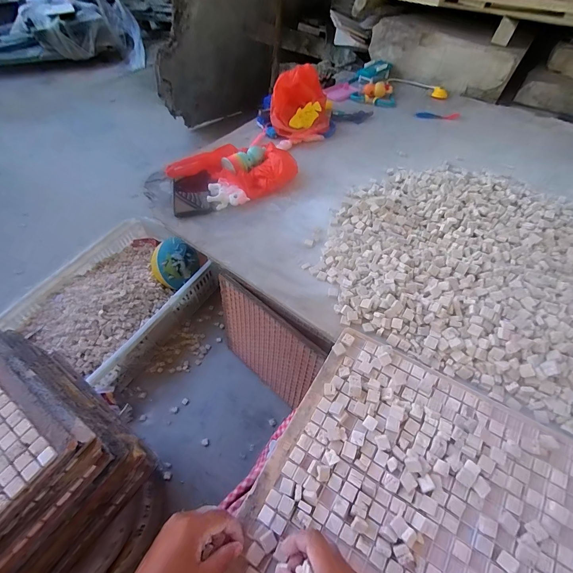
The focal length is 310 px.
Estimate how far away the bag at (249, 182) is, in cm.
72.1
